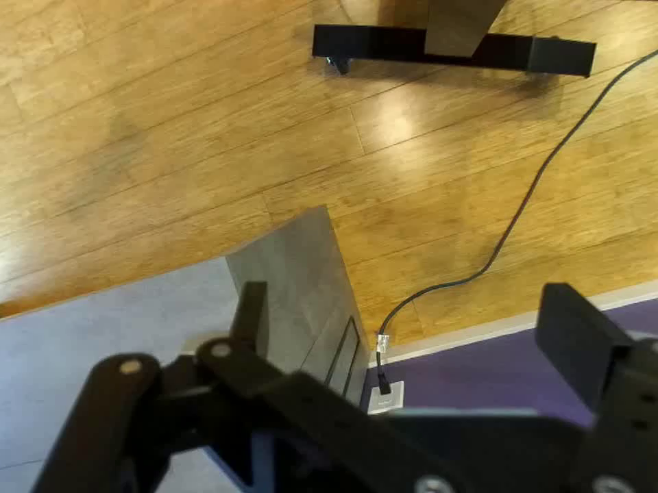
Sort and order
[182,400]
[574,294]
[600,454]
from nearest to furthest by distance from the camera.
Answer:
[600,454] → [182,400] → [574,294]

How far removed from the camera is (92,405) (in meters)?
0.094

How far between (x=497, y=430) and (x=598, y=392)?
0.167 feet

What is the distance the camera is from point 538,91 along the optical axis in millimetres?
503

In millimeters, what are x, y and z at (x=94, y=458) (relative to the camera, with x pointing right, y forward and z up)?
(-39, 81, -35)

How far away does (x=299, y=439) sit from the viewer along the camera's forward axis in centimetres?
8.4

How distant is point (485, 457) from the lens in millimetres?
87

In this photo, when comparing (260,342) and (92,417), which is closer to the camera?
(92,417)

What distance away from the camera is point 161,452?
0.111 metres

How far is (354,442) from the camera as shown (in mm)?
80

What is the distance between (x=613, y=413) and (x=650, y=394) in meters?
0.012

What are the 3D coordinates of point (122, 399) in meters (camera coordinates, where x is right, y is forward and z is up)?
(-0.040, 0.096, -0.030)

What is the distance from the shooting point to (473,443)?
9.1 cm

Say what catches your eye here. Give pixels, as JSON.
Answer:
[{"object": "low wall outlet", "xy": [386, 399]}, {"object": "cable", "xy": [502, 239]}]

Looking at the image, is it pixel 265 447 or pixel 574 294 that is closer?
pixel 265 447

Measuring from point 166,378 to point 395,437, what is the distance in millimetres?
57

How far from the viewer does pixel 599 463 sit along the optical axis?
0.075 m
